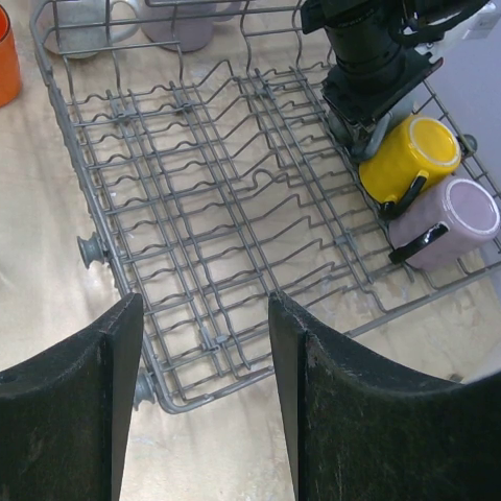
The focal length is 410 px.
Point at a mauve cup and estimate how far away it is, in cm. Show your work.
Pixel: (453, 219)
Endpoints: (389, 255), (490, 196)
Span in the image = √((490 − 389)² + (255 − 196)²) = 117 px
Real span ≈ 12.8 cm
Distance = focal length × real span ÷ span in the image = 410 × 12.8 ÷ 117 = 44.9 cm
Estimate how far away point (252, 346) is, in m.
0.430
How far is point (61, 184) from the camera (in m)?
0.454
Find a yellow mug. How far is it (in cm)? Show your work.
Pixel: (418, 153)
Endpoints: (387, 137), (429, 187)
Span in the image = √((429 − 387)² + (187 − 137)²) = 65 px
Real span ≈ 7.7 cm
Distance = focal length × real span ÷ span in the image = 410 × 7.7 ÷ 65 = 48.6 cm
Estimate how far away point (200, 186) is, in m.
0.490
